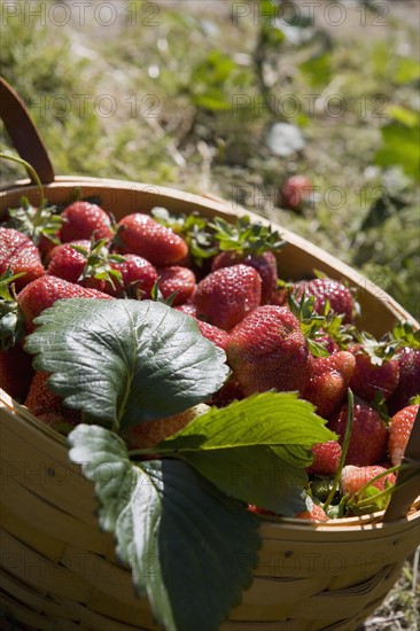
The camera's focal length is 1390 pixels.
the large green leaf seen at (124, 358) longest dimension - 7.6 cm
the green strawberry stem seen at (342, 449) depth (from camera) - 56.3 cm
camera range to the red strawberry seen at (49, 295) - 57.7 cm
